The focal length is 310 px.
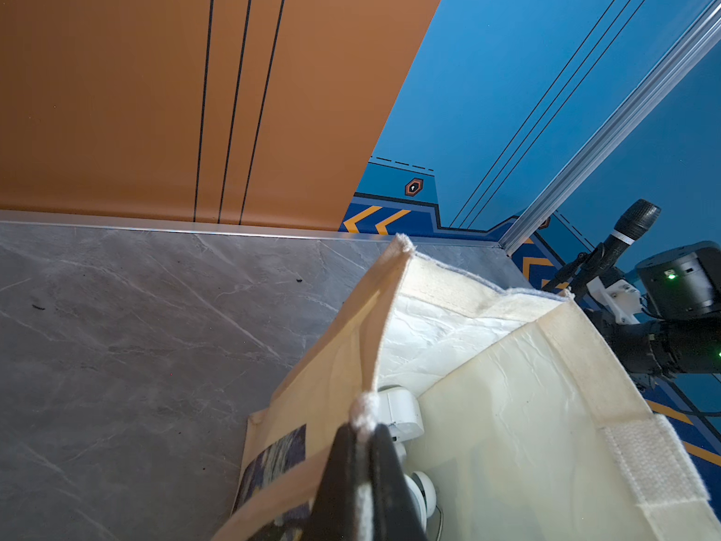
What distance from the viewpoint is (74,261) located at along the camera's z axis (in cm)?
38.4

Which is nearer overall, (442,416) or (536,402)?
(536,402)

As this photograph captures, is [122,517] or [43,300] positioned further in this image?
[43,300]

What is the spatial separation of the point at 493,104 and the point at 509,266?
18.24 inches

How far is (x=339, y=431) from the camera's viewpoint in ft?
0.30

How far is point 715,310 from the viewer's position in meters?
0.30

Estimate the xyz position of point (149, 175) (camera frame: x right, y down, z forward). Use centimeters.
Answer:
(-30.4, -12.8, 45.5)

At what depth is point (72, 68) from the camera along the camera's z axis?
0.34 meters

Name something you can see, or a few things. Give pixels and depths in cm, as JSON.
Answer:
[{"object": "canvas bag", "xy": [459, 290], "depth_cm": 18.1}]

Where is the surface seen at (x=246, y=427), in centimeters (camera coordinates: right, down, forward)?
(-12.5, 16.1, 34.9)

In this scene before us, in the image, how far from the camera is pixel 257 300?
45.5cm

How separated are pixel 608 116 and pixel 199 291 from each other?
3.222ft

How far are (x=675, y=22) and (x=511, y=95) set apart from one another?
1.254ft

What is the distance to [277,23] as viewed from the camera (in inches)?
14.62

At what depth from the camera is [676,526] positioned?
176mm

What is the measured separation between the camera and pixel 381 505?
66 millimetres

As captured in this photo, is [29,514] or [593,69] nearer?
[29,514]

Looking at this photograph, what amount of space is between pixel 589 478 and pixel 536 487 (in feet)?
0.13
